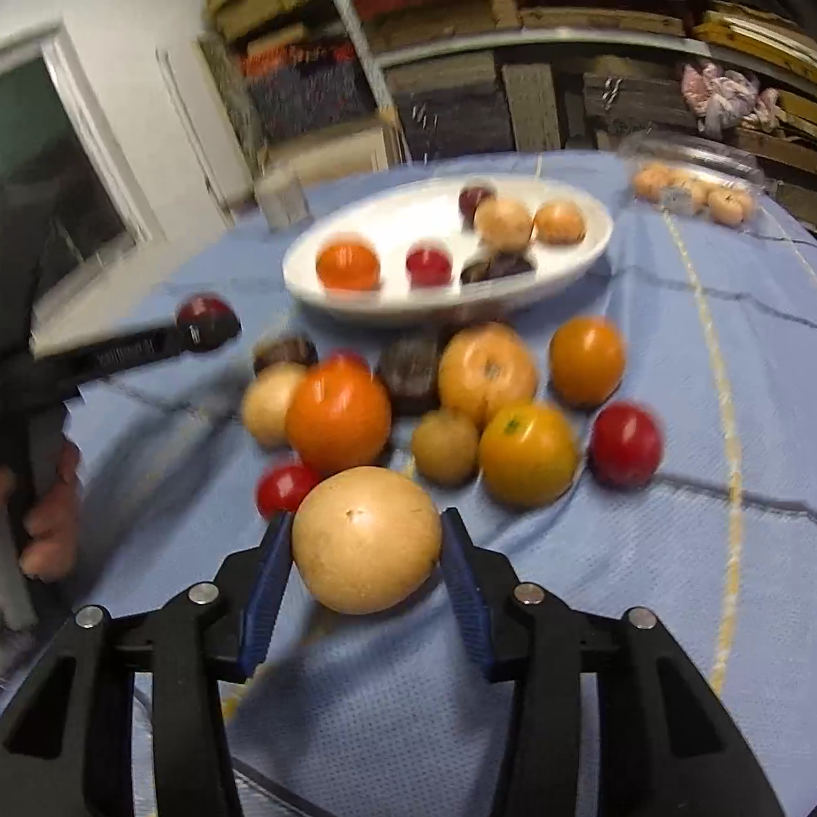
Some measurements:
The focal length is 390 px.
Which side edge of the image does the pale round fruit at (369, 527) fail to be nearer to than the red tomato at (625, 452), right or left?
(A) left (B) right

(B)

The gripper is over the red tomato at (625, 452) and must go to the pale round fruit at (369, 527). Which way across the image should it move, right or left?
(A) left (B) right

(A)

